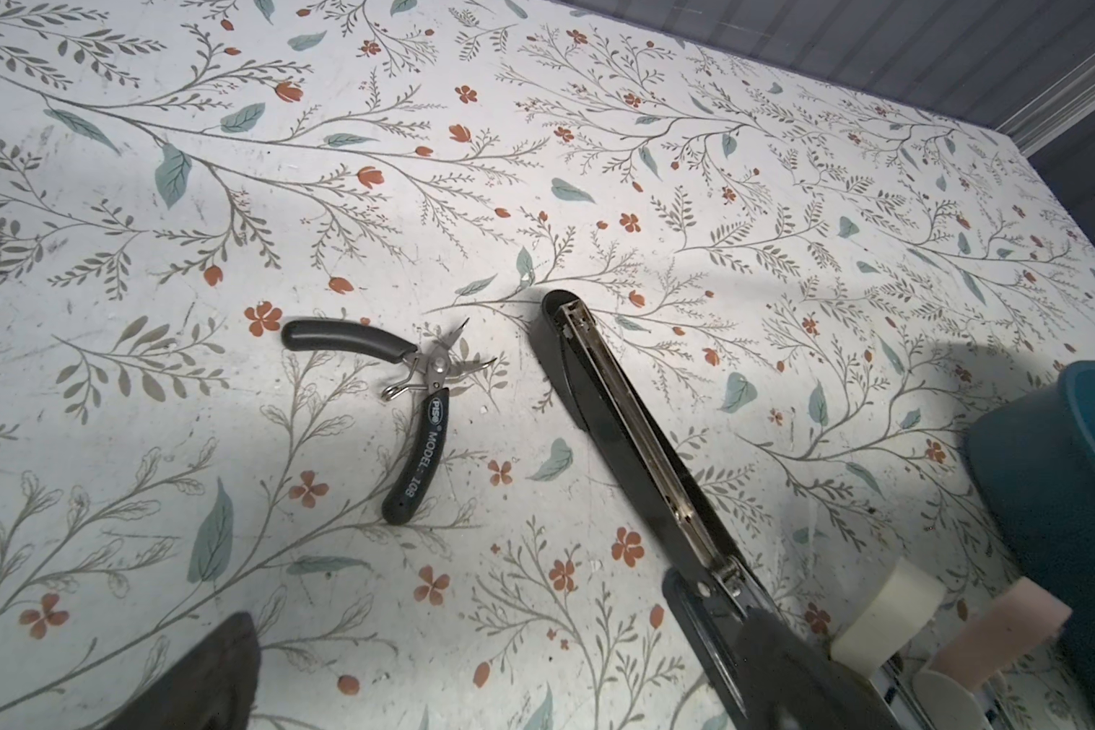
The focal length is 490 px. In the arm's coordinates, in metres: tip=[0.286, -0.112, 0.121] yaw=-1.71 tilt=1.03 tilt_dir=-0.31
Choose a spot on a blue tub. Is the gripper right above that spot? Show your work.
Blue tub: pixel (1047, 488)
Going straight down, the gripper lands at: (415, 657)
Offset right in the image ≈ 0.332 m
Offset up in the image ≈ 0.073 m
Image right, in the arm's axes = (cos(yaw), sin(yaw)) = (cos(-1.71), sin(-1.71)) = (-0.139, -0.990)
Image up, in the arm's axes = (-sin(yaw), cos(yaw)) = (0.990, -0.139)
Move = offset right · image right + offset up · image up = 0.332 · (-0.139, -0.990) + 0.073 · (0.990, -0.139) = (0.026, -0.339) m
New position = tip + move = (0.286, -0.112) + (0.026, -0.339) = (0.312, -0.451) m
Length of the move = √(0.026² + (-0.339)²) = 0.340 m
Lined up (within 0.02 m)? 0.340 ≥ 0.02, so no
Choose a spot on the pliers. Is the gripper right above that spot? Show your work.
Pliers: pixel (311, 334)
Going straight down, the gripper lands at: (415, 657)
Offset right in the image ≈ -0.059 m
Offset up in the image ≈ 0.117 m
Image right, in the arm's axes = (cos(yaw), sin(yaw)) = (cos(-1.71), sin(-1.71)) = (-0.139, -0.990)
Image up, in the arm's axes = (-sin(yaw), cos(yaw)) = (0.990, -0.139)
Move = offset right · image right + offset up · image up = -0.059 · (-0.139, -0.990) + 0.117 · (0.990, -0.139) = (0.124, 0.042) m
New position = tip + move = (0.286, -0.112) + (0.124, 0.042) = (0.410, -0.070) m
Length of the move = √(0.124² + 0.042²) = 0.131 m
Lined up (within 0.02 m)? 0.131 ≥ 0.02, so no
